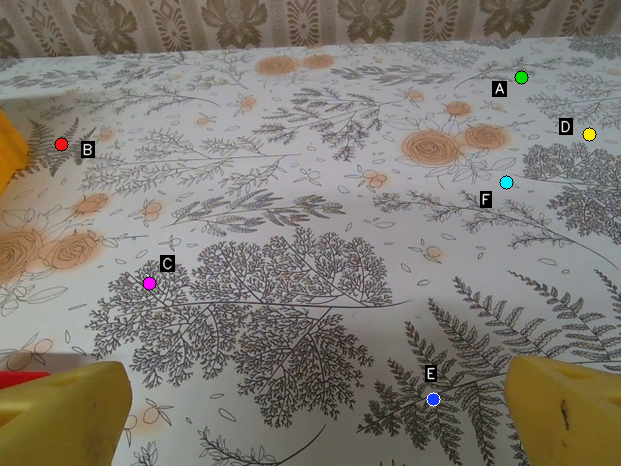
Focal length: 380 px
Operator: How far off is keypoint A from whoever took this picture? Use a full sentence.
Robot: As far as I can tell, keypoint A is 321 mm from the camera.
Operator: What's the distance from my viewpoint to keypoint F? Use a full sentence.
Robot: Looking through the camera, keypoint F is about 241 mm away.
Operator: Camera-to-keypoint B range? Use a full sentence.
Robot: The range from the camera to keypoint B is 299 mm.
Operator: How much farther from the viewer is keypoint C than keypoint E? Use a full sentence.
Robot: The range offset of keypoint C beyond keypoint E is 48 mm.
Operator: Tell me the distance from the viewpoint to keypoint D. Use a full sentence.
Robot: The photo places keypoint D at a depth of 266 mm.
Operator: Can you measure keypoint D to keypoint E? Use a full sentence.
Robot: The Euclidean distance from keypoint D to keypoint E measures 229 mm.
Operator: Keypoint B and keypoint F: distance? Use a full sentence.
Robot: The estimated distance from keypoint F to keypoint B is 332 mm.
